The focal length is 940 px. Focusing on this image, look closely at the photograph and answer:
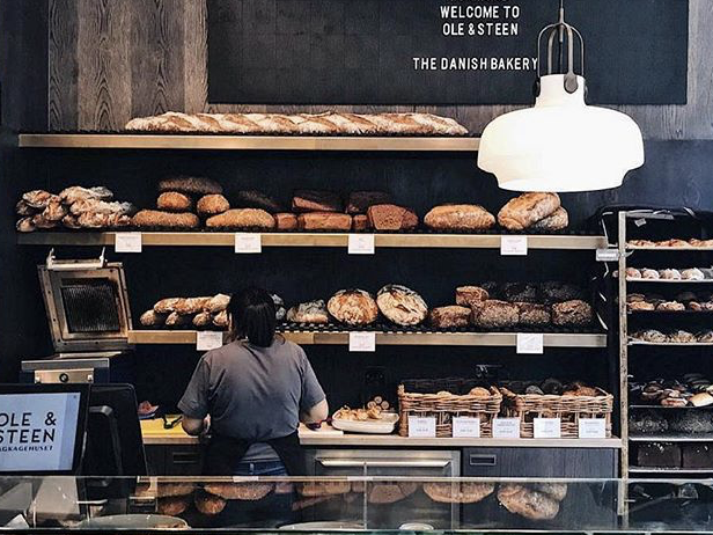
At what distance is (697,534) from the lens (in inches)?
65.1

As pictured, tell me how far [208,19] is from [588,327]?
2247 mm

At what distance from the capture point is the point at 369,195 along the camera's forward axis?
4.18 metres

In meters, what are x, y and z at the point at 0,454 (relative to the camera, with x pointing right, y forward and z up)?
(-0.84, 2.23, -0.44)

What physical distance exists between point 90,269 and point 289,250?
92 centimetres

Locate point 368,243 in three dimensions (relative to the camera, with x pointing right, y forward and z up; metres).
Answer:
(0.05, 3.94, 0.10)

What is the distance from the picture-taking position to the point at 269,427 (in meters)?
3.36

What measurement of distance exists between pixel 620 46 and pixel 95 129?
2.50 m

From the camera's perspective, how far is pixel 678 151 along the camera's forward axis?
4.38 metres

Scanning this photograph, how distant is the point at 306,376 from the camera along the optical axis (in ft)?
11.3

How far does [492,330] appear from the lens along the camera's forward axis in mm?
3976

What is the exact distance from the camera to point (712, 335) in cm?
394

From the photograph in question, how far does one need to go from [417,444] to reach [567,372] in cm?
95

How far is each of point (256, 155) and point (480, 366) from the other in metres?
1.42

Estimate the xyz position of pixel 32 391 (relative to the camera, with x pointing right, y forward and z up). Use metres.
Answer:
(-0.77, 2.25, -0.30)

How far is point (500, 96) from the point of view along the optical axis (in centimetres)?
441

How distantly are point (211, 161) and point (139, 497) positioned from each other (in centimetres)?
272

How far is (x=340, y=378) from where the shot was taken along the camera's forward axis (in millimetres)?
4427
